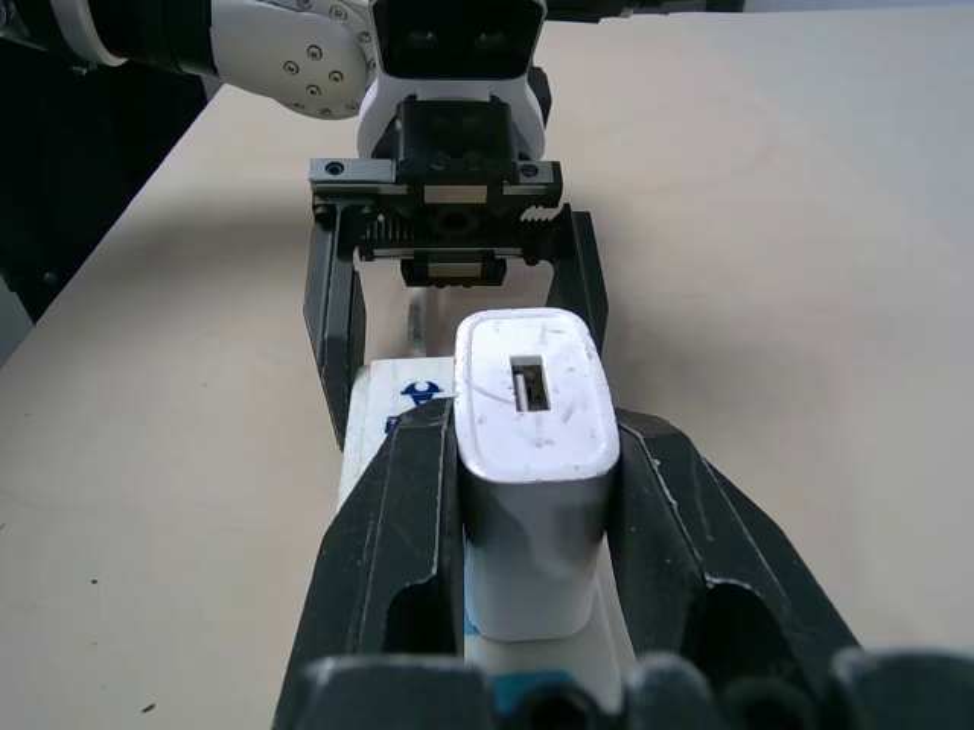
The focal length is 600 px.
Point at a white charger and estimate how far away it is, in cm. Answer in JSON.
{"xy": [533, 402], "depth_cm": 9.1}
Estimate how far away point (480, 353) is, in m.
0.094
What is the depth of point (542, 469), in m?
0.078
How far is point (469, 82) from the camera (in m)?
0.172
